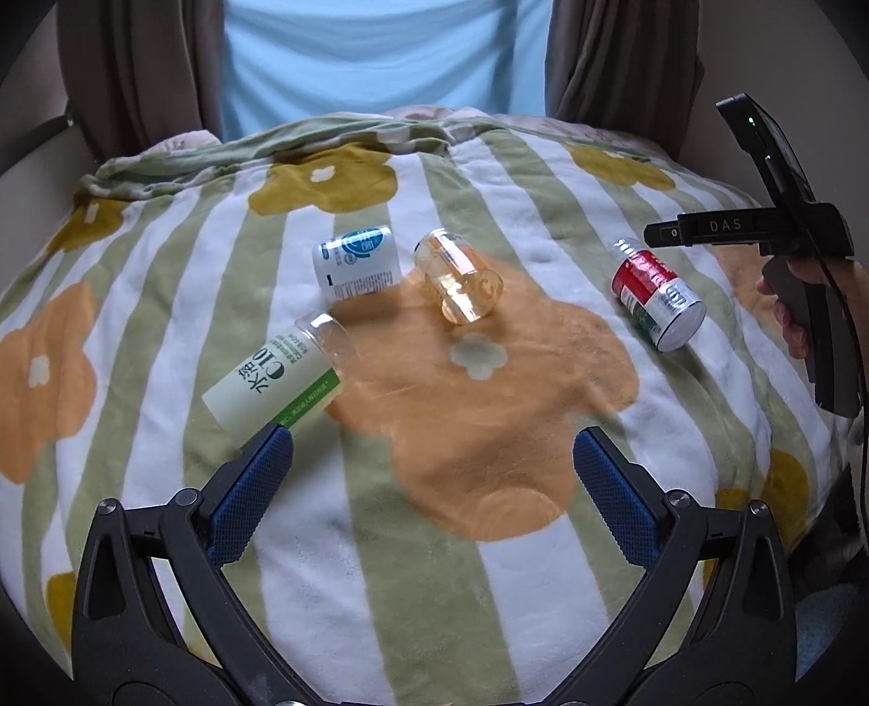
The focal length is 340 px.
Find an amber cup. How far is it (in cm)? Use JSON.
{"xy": [459, 283], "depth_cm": 29.9}
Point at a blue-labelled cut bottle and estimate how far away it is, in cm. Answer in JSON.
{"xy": [356, 262], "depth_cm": 28.8}
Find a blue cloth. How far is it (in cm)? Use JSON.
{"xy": [379, 55], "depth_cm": 76.3}
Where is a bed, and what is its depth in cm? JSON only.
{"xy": [543, 597], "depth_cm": 15.2}
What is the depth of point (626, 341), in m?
0.286
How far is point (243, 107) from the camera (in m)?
0.764
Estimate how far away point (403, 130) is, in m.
0.531
